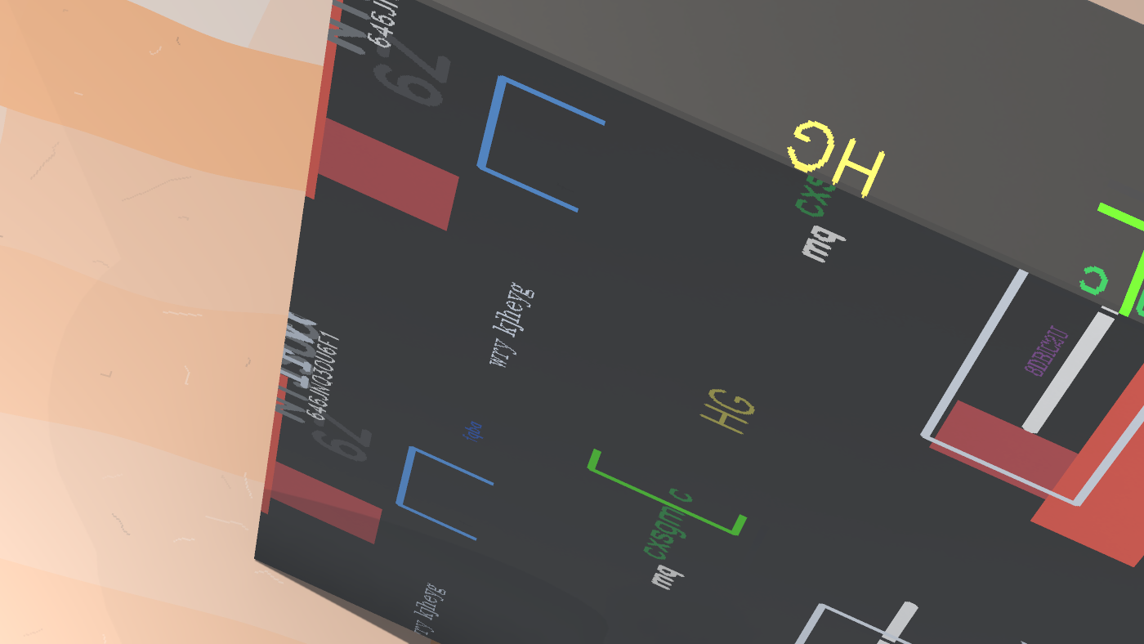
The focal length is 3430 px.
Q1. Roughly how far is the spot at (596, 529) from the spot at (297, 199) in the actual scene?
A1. 17.5 centimetres

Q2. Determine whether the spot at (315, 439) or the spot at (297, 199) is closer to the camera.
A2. the spot at (315, 439)

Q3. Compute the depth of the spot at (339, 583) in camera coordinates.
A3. 80.7 centimetres

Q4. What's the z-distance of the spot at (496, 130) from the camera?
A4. 58.5 centimetres

